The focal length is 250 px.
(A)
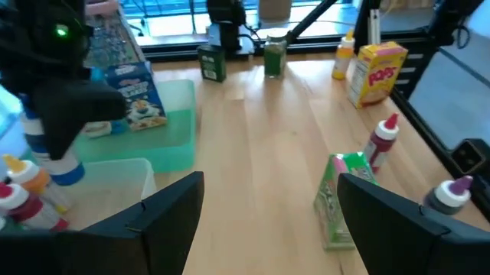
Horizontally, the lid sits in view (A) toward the left.
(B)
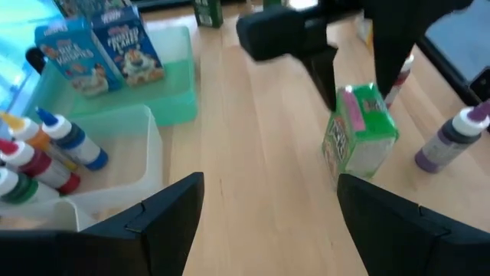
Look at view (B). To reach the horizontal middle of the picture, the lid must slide right.
